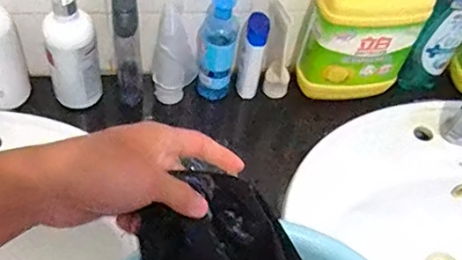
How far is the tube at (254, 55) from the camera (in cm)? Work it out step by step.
Endpoints: (259, 11), (242, 99)
Actual size ≈ 12.7 cm
Apparent size = √((259 - 242)² + (99 - 11)²) = 90 px
Focal length ≈ 520 px
Depth = focal length × actual size / apparent size = 520 × 12.7 / 90 = 73.4 cm
